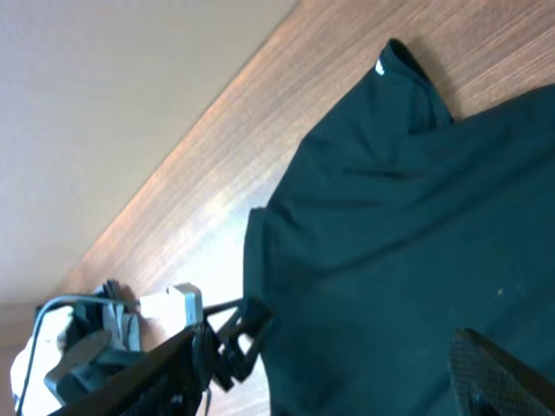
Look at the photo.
Operator: How big is the gap between the gripper tips and the black fabric located at [504, 223] (cm)? Roughly is fine.
Robot: My estimate: 30 cm.
